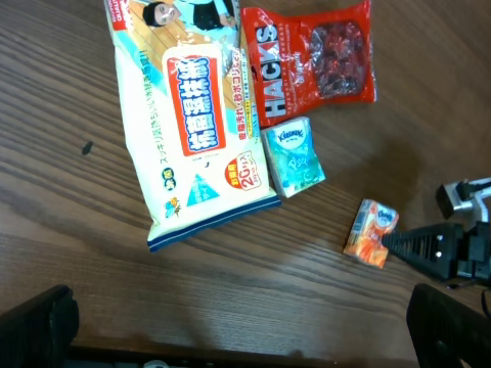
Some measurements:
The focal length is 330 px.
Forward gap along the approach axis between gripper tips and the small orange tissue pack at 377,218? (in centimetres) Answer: ~28.2 cm.
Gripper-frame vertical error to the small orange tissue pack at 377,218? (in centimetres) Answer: 14.6 cm down.
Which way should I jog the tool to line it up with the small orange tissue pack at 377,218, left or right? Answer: Right.
